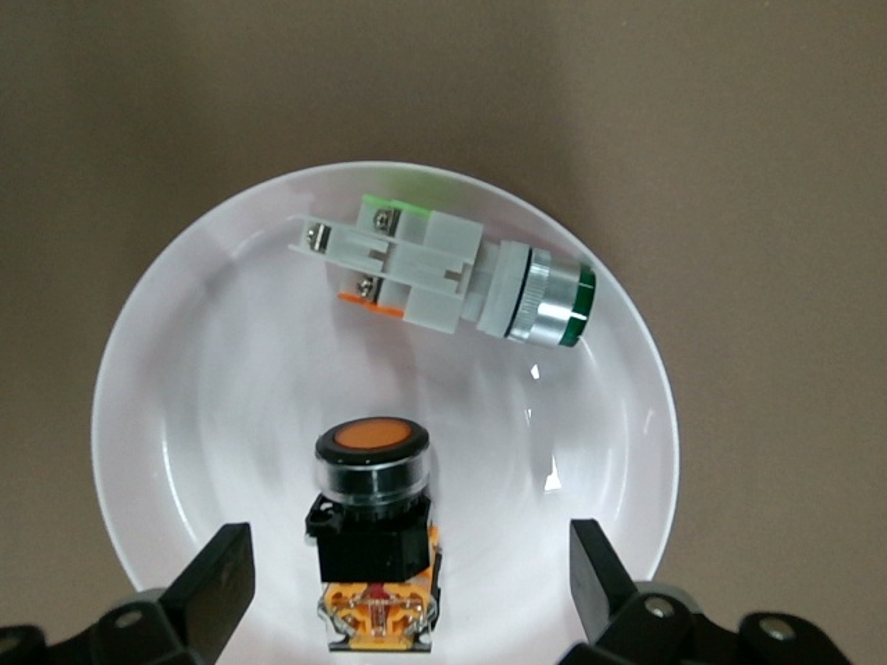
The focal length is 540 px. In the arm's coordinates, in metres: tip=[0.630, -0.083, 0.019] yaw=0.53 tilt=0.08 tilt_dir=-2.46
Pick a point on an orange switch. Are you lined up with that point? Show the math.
Orange switch: at (373, 534)
Spot straight below the gripper: (411, 529)
Error right in the image ≈ -0.010 m
Error up in the image ≈ 0.002 m
Image right, in the arm's axes = (cos(yaw), sin(yaw)) = (cos(0.53), sin(0.53)) = (0.863, 0.506)
Image up, in the arm's axes = (-sin(yaw), cos(yaw)) = (-0.506, 0.863)
Move = error right × image right + error up × image up = -0.010 × (0.863, 0.506) + 0.002 × (-0.506, 0.863) = (-0.010, -0.003) m
New position = tip + move = (0.630, -0.083) + (-0.010, -0.003) = (0.620, -0.086) m
Length of the move = √((-0.010)² + (-0.003)²) = 0.010 m
Lined up (within 0.02 m)? 0.010 < 0.02, so yes
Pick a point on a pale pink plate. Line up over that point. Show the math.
Pale pink plate: at (168, 305)
Spot straight below the gripper: (411, 529)
Error right in the image ≈ -0.078 m
Error up in the image ≈ 0.068 m
Image right, in the arm's axes = (cos(yaw), sin(yaw)) = (cos(0.53), sin(0.53)) = (0.863, 0.506)
Image up, in the arm's axes = (-sin(yaw), cos(yaw)) = (-0.506, 0.863)
Move = error right × image right + error up × image up = -0.078 × (0.863, 0.506) + 0.068 × (-0.506, 0.863) = (-0.102, 0.019) m
New position = tip + move = (0.630, -0.083) + (-0.102, 0.019) = (0.528, -0.064) m
Length of the move = √((-0.102)² + 0.019²) = 0.104 m
Lined up already (within 0.02 m)? 0.104 ≥ 0.02, so no
